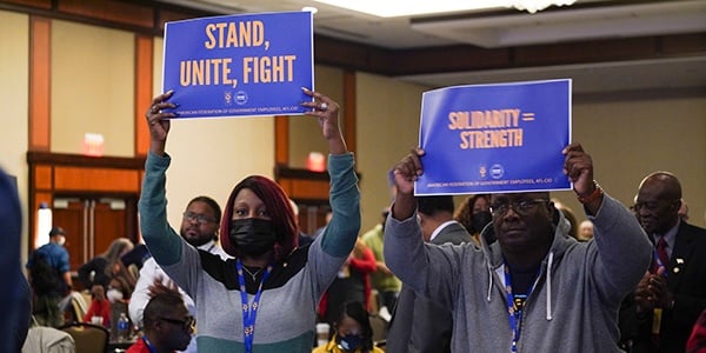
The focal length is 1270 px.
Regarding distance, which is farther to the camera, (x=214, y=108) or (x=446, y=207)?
(x=446, y=207)

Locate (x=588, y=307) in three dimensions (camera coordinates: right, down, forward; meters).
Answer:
(0.66, 0.37, 3.57)

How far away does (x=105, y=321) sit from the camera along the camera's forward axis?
9352 millimetres

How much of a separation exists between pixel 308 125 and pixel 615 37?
4.55 metres

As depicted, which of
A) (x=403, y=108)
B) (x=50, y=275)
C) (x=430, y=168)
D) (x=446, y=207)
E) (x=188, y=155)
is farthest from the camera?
(x=403, y=108)

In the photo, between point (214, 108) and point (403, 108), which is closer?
point (214, 108)

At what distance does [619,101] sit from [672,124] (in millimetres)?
1025

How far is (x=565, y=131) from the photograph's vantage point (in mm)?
3645

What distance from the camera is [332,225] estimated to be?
3.79 m

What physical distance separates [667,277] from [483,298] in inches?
90.4

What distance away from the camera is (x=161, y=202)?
385cm

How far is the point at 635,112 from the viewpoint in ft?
72.0

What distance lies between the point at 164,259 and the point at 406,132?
1703 cm

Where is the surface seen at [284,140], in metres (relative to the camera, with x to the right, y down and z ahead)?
(-0.96, -0.50, 17.81)

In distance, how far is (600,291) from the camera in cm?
356

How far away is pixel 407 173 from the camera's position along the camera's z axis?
3.71m

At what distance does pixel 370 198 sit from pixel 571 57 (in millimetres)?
3762

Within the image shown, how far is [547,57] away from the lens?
19016mm

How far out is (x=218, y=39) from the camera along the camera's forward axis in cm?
401

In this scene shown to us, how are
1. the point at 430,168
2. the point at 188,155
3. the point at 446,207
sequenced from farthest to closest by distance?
1. the point at 188,155
2. the point at 446,207
3. the point at 430,168

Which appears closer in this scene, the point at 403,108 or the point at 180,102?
the point at 180,102

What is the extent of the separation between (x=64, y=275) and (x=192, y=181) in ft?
13.5

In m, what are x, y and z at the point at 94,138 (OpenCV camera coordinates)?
(-2.96, -0.44, 14.57)
